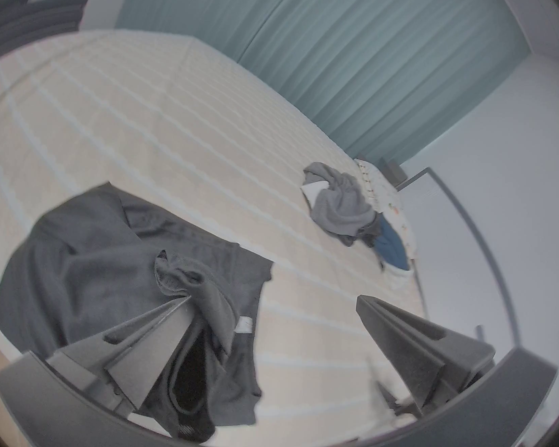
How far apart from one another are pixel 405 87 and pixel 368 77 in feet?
1.032

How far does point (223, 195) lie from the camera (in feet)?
0.950

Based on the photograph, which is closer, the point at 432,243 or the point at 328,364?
the point at 328,364

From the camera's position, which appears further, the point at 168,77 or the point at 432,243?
the point at 432,243

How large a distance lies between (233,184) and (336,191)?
0.268m

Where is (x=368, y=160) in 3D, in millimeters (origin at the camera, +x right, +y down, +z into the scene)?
(844, -582, 1491)

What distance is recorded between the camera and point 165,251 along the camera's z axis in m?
0.178

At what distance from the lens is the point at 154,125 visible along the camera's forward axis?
10.00 inches

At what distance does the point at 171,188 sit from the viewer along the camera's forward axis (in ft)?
0.755

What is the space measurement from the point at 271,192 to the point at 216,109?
0.291 metres

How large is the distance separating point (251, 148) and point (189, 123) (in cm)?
16.1

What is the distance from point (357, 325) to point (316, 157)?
0.618 m

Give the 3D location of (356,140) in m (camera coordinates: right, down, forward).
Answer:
(0.677, -0.724, 1.373)

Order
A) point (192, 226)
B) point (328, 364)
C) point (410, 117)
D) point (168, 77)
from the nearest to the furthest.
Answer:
point (192, 226)
point (328, 364)
point (168, 77)
point (410, 117)

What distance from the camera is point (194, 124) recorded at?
32.4 centimetres

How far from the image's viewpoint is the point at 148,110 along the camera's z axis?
257 mm

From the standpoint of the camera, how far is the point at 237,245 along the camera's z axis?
0.240m

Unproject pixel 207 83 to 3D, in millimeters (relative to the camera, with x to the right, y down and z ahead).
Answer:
(-246, -479, 464)

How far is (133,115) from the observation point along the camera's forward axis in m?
0.230

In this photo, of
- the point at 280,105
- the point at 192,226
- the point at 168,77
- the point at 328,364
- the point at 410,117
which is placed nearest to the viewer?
the point at 192,226

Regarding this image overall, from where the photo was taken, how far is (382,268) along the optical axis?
0.578m

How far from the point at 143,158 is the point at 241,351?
11.94 inches

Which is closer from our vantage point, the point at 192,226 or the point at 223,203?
the point at 192,226
